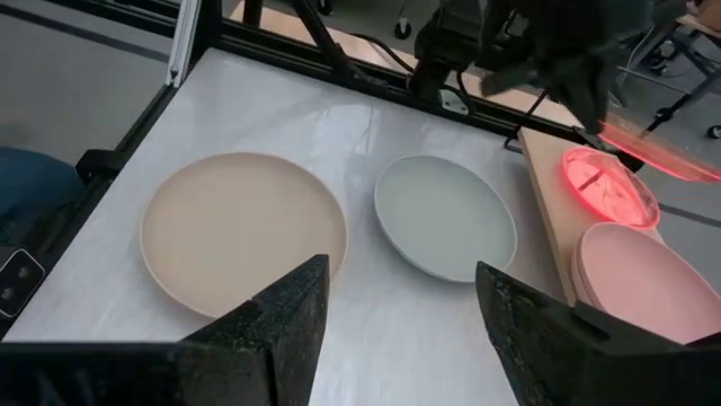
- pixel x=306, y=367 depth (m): 0.084
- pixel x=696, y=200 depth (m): 2.434
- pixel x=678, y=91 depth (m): 3.089
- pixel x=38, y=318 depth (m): 0.283
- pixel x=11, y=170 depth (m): 0.343
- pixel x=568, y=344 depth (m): 0.064
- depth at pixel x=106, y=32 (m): 1.641
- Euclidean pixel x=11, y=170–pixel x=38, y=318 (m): 0.156
